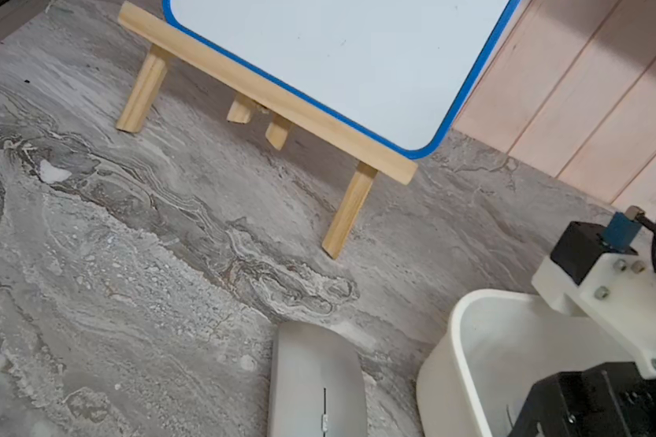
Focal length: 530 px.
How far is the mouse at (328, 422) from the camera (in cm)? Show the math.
Real size: about 5.4 cm
Edges: (268, 420), (366, 424)
Size in the image = sqrt((366 - 268)^2 + (424 - 420)^2) = 98 px
Depth = focal length * real size / size in the image = 530 * 5.4 / 98 = 29.2 cm
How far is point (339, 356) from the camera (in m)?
0.32
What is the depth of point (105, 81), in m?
0.43
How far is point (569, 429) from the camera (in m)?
0.25
